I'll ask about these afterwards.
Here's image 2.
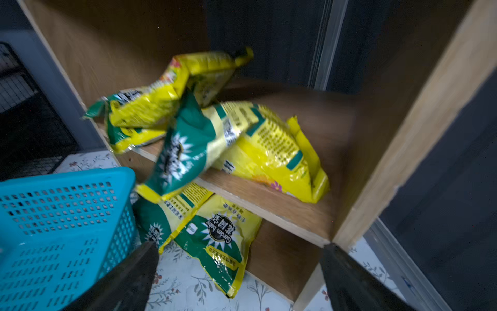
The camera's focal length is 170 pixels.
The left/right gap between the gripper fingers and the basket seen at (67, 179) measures 27.0 cm to the left.
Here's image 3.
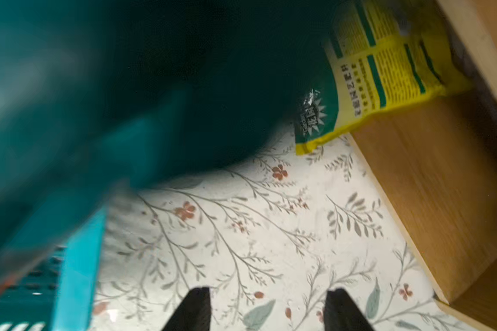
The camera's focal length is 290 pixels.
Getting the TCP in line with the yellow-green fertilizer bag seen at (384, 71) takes 9.7 cm to the right and 2.2 cm up.
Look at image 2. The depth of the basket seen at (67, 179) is 26.7 cm.
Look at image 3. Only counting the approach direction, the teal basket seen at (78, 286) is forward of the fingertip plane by 3.6 cm.
